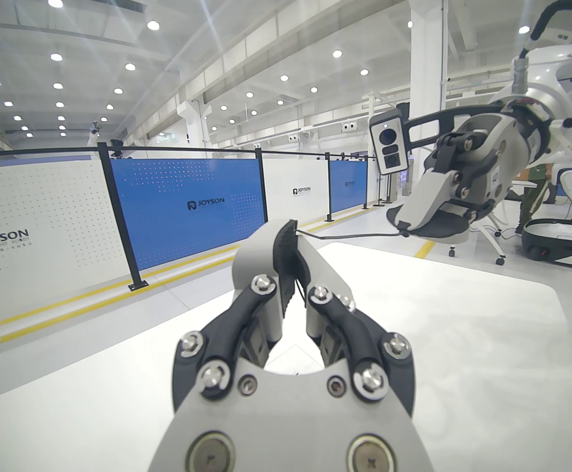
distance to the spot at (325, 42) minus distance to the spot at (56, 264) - 2.49 m
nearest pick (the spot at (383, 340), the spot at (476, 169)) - The spot at (383, 340)
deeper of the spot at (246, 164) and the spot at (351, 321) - The spot at (246, 164)
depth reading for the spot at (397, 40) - 3.65 m
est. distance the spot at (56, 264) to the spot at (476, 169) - 2.18 m
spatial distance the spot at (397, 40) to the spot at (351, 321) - 5.42 m
